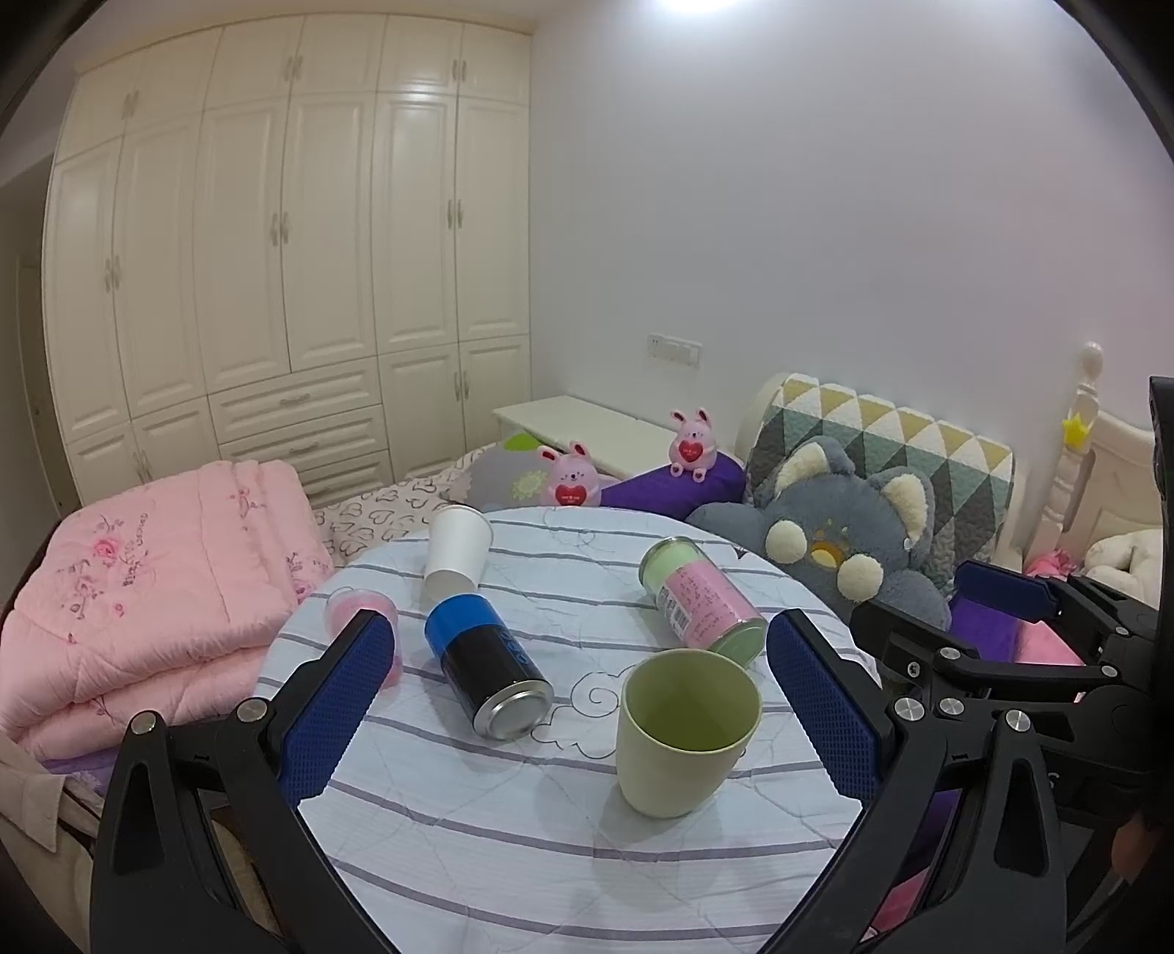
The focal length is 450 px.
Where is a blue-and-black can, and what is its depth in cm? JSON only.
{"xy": [491, 674], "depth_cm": 28.6}
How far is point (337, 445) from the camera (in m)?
1.802
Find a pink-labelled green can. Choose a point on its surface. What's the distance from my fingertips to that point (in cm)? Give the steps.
Where the fingertips would meet: pixel (576, 600), depth ≈ 13.1 cm
Pink-labelled green can: pixel (706, 610), depth ≈ 34.3 cm
Ahead = object depth - fingertip depth = 34.3 - 13.1 = 21.2 cm
Right of the fingertips ≈ 10.5 cm
Down from the fingertips ≈ 6.8 cm
Straight-line distance = √(ahead² + right² + down²) = √(21.2² + 10.5² + 6.8²) = 24.6 cm
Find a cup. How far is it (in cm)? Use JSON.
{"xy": [690, 707], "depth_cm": 26.0}
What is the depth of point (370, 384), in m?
1.818
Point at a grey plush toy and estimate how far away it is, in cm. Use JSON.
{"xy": [853, 538], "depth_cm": 76.6}
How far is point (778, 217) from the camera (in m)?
1.036
